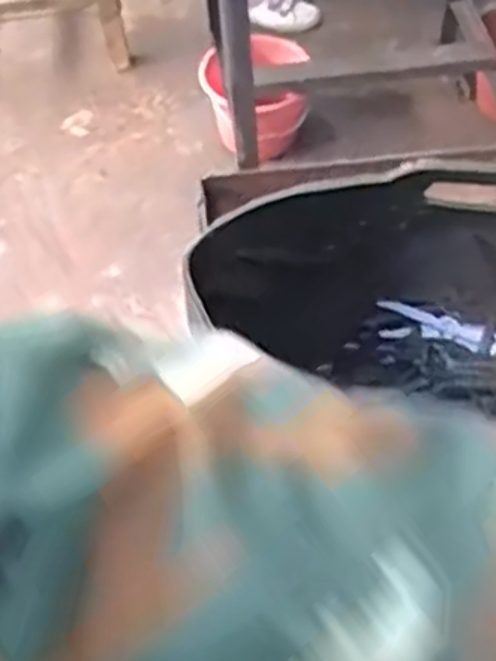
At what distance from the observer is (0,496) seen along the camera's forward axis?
20.7cm

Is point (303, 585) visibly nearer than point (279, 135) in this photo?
Yes

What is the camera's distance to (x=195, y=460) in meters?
0.210

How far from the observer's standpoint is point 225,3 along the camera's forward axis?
1.263m

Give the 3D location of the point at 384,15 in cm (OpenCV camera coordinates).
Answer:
(33.9, -78.3, 213.2)

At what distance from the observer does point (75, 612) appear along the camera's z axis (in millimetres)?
214

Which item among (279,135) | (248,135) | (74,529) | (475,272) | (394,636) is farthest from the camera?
(279,135)

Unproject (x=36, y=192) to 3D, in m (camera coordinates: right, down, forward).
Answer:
(-0.480, -0.315, 2.018)

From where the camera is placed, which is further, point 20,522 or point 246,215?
point 246,215

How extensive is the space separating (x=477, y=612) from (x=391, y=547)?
0.022 meters

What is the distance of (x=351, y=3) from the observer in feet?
6.831

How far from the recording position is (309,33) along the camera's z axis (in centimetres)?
211.4

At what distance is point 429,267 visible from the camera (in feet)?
1.988

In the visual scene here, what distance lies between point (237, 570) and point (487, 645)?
5.5cm

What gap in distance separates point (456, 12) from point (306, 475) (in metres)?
1.742

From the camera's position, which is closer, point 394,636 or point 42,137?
point 394,636

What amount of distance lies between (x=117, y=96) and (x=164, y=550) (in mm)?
1864

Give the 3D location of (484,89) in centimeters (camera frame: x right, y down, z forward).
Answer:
(50.7, -51.6, 183.4)

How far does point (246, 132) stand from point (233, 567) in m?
1.333

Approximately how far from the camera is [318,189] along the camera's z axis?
1.788ft

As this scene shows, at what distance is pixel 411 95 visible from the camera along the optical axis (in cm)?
185.0

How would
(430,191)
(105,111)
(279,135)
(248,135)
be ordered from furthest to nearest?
1. (105,111)
2. (279,135)
3. (248,135)
4. (430,191)

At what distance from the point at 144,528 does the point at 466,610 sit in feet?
0.241
